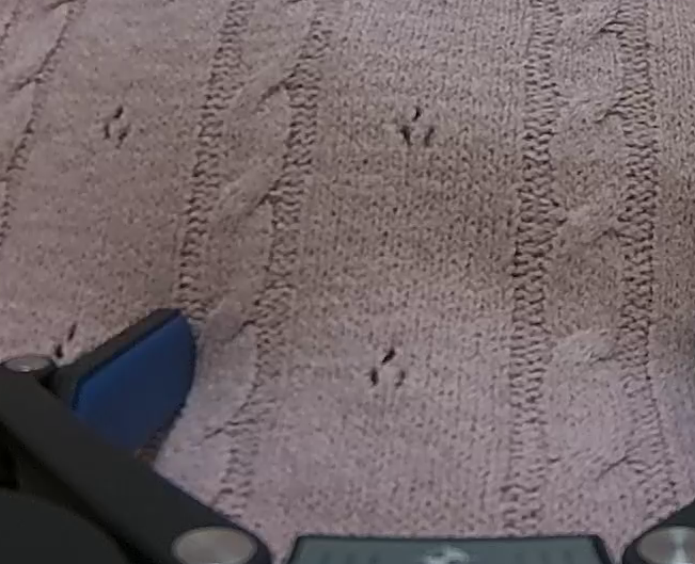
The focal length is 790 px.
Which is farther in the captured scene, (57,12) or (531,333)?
(57,12)

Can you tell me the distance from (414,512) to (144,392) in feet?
0.142

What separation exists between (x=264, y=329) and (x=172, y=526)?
7.1cm

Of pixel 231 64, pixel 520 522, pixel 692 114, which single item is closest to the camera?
pixel 520 522

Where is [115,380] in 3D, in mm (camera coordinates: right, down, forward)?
(-32, 14, 106)

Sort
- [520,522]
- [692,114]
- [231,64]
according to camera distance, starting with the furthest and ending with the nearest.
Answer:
[231,64]
[692,114]
[520,522]

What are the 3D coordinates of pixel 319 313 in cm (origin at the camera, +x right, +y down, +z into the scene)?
(-0.5, 0.5, 13.6)

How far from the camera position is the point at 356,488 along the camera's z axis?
120 mm

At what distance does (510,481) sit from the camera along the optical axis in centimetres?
11.8

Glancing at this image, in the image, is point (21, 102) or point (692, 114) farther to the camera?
point (21, 102)

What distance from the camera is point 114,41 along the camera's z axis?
0.569ft

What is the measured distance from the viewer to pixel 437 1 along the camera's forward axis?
0.547 ft

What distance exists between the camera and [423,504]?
0.116 metres

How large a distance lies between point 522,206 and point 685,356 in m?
0.040

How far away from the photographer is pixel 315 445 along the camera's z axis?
0.124 meters

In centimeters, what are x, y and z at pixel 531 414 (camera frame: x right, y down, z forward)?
(2.9, 2.2, 12.4)

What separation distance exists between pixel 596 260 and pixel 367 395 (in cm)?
4.6

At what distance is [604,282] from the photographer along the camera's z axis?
13.3cm

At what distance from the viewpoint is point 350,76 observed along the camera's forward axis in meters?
0.159

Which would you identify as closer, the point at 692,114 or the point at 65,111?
the point at 692,114

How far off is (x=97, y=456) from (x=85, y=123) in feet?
0.351

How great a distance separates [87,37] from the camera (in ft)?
0.576

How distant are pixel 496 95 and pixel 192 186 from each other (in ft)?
0.206
